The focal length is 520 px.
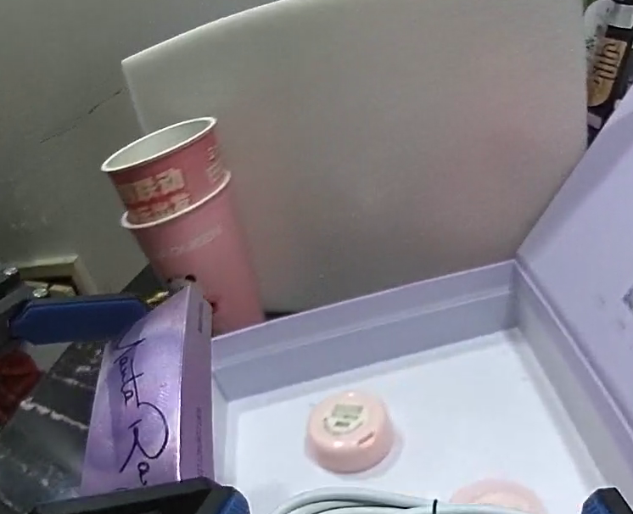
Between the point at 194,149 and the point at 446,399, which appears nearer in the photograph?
the point at 446,399

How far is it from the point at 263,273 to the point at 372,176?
13.7 centimetres

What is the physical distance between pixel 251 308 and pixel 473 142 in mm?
212

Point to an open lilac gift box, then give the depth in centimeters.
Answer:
[596, 390], 22.3 centimeters

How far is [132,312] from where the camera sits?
210 mm

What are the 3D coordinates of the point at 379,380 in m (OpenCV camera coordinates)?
(0.042, 0.083, 0.343)

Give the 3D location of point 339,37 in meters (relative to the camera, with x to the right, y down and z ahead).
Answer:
(0.009, -0.137, 0.307)

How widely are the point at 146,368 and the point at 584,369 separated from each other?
205mm

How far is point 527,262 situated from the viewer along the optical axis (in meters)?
0.310

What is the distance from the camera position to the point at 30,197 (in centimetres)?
99.9

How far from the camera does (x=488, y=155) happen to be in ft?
1.018

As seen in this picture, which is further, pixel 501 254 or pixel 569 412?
pixel 501 254

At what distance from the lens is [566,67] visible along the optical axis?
265 millimetres

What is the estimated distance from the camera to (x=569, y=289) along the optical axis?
263 mm

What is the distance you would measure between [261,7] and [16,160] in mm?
867

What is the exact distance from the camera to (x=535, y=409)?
0.281 meters

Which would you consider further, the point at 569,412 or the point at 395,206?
the point at 395,206

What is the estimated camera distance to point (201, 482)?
0.128 metres
